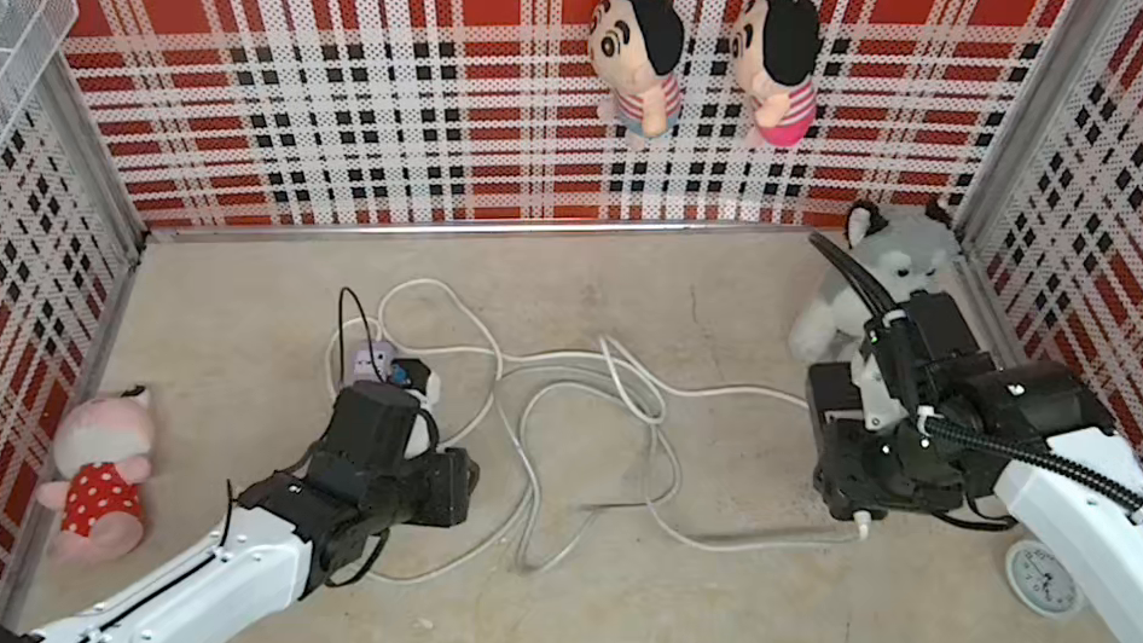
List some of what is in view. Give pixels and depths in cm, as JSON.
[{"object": "blue shorts hanging doll", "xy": [636, 39], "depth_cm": 92.6}, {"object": "pink skirt hanging doll", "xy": [776, 47], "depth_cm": 94.2}]
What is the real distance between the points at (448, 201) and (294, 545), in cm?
75.8
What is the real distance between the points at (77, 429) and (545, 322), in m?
0.55
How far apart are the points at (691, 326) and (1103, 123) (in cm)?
51.7
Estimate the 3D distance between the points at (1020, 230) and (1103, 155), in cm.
18.4
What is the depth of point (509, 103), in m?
1.14
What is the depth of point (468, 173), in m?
1.23
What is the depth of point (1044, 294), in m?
1.12
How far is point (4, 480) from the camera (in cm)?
97.2
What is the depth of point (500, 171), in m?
1.24
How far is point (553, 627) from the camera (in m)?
0.89
